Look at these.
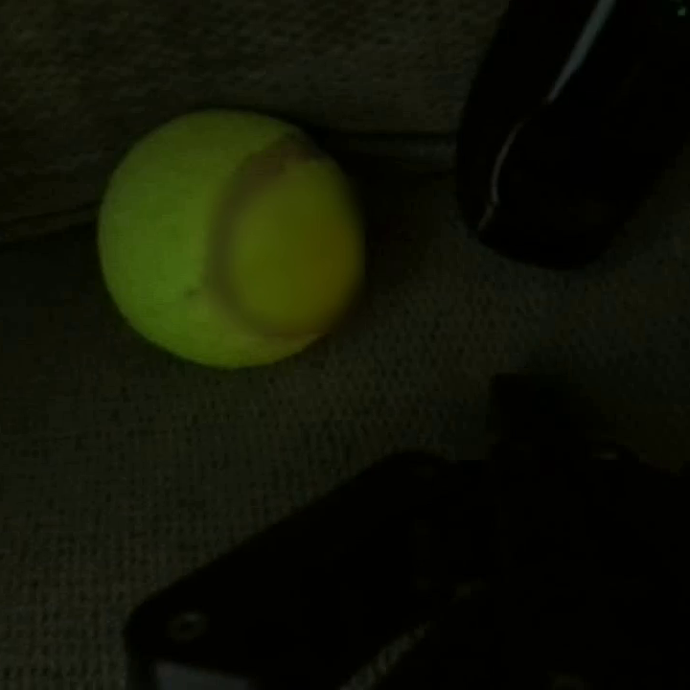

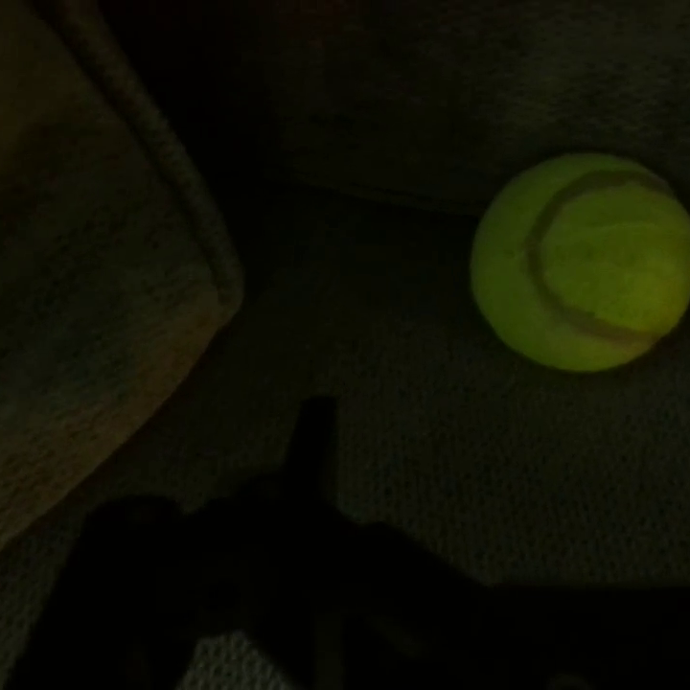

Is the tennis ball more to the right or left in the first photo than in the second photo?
left

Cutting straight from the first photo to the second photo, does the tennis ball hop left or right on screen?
right

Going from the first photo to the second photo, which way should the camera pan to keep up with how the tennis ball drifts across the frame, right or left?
right

